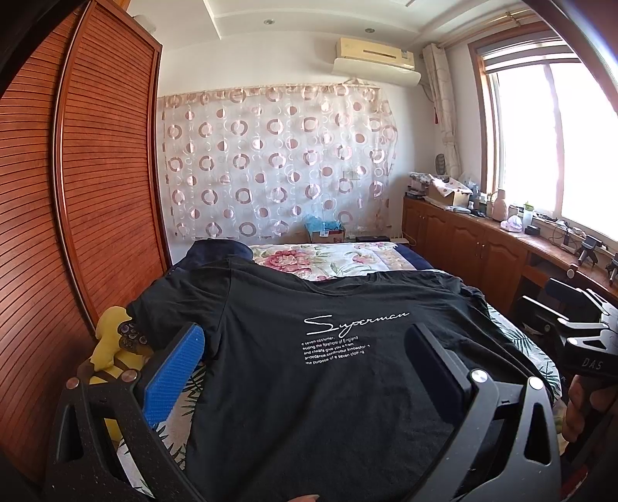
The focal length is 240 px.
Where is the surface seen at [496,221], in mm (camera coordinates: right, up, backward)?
(1432, 284, -1323)

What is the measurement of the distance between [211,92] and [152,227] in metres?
1.486

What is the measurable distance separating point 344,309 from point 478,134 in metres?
2.178

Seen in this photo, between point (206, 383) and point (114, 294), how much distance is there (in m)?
0.803

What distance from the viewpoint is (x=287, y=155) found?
6.594ft

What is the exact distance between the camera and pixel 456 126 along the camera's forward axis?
1706 mm

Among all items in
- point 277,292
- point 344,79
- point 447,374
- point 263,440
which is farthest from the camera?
point 344,79

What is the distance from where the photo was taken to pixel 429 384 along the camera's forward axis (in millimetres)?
77

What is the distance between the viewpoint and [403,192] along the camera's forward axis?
225.1 cm

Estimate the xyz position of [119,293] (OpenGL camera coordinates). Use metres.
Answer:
(-0.770, -0.141, -0.782)

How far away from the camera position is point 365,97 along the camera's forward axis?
1.862m

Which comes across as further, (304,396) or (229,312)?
(229,312)

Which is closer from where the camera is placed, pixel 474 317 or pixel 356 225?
pixel 474 317

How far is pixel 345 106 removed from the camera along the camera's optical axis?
6.181 feet

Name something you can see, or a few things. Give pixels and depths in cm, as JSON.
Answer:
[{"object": "flat black T-shirt", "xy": [348, 386], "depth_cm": 28.2}]

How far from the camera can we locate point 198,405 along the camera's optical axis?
233 mm

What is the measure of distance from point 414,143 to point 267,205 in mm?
1638

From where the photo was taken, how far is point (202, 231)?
2168mm
